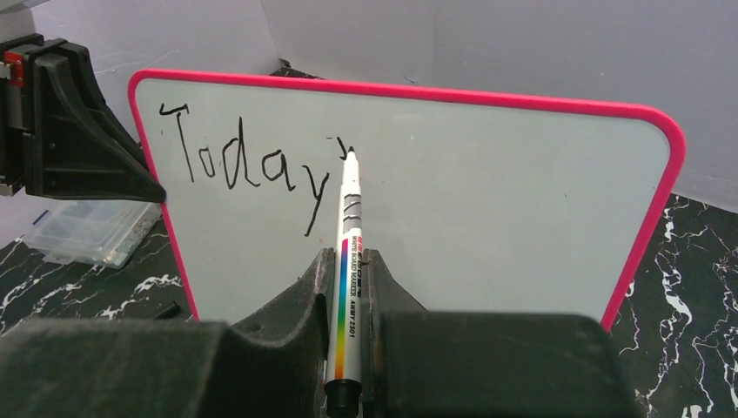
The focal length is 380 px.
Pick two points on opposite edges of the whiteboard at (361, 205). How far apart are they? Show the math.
True size ≈ 33.8 cm
Endpoints: (167, 194), (655, 224)
Apparent size = sqrt((655 - 167)^2 + (224 - 194)^2) = 489 px
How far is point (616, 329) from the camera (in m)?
0.38
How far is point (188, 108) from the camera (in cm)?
26.3
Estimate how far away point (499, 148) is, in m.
0.20
